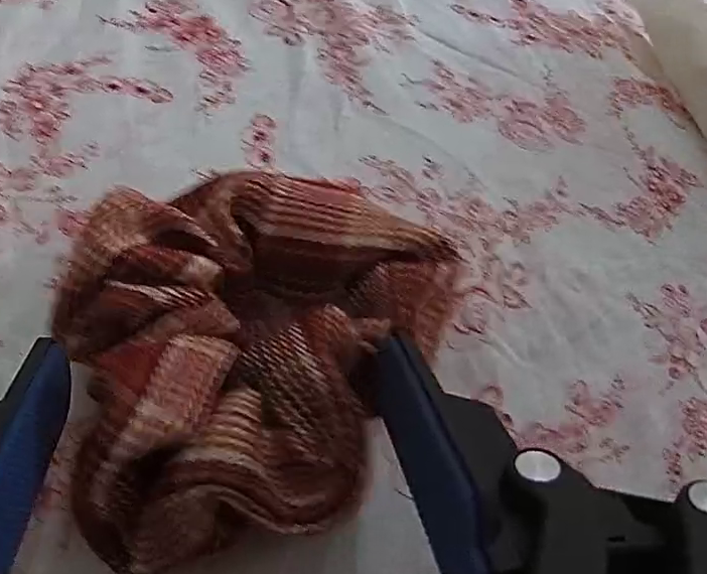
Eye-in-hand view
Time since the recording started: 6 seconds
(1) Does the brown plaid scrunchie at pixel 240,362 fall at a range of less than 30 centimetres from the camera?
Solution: Yes.
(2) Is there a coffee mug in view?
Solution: No, there isn't.
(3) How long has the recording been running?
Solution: 6 seconds
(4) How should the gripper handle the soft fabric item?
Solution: Close the jaws gently around a fold of the fabric and lift it slowly.
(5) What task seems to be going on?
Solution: Grasping a scrunchie
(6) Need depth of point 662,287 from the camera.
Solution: 18.9 centimetres.
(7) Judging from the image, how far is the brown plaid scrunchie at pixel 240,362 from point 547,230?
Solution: 11.6 centimetres.
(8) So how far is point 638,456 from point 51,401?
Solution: 14.4 centimetres.
